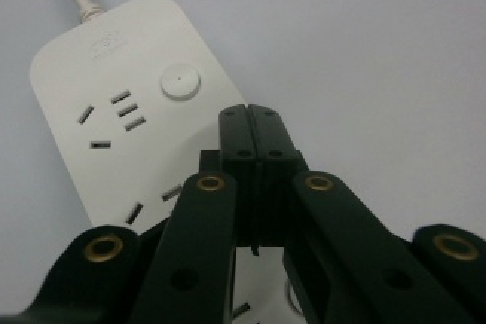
the round white button at (179, 78) width, estimated: 15 millimetres.
distance from camera to the power strip at (133, 85): 125 millimetres.
viewer distance to the round white button at (179, 78): 123 millimetres.
est. distance the round white button at (179, 78) to the power strip at (133, 85): 18 millimetres.
